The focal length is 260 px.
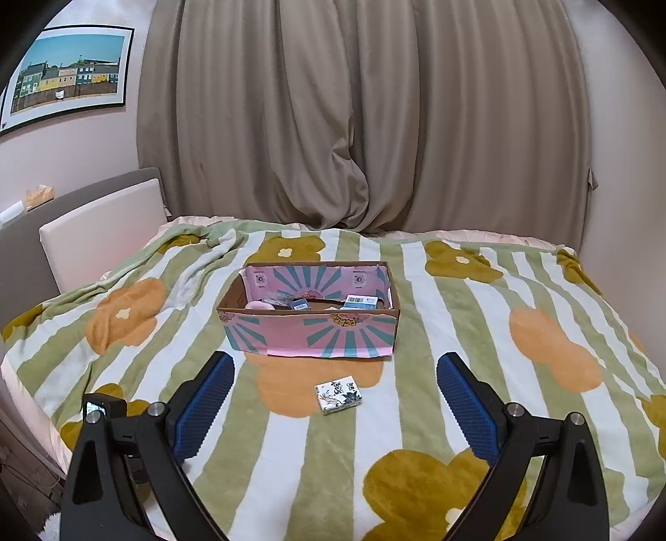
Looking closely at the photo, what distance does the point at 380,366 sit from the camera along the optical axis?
39.6 centimetres

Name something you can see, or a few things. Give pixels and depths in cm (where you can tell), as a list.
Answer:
- white padded panel [99, 237]
- small white patterned packet [338, 395]: 33.5 cm

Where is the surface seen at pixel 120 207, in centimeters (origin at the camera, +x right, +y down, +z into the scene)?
(-85.2, -29.5, 72.0)

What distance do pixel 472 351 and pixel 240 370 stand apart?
40.6cm

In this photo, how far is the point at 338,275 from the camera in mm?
518

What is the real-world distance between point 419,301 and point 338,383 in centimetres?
27.6

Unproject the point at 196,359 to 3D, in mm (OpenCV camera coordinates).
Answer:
(-253, 146, 407)

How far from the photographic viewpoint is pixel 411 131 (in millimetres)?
732

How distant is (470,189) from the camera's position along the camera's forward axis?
81.9cm

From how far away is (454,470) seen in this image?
0.223 m

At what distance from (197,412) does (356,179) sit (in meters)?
0.881

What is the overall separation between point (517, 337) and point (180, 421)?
50.9 cm

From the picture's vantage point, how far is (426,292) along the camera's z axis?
0.554m

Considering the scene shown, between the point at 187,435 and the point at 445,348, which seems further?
the point at 445,348

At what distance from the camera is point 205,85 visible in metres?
0.748

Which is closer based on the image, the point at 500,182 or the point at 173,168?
the point at 500,182

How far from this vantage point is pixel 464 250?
73.9 centimetres

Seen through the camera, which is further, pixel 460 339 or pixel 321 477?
pixel 460 339
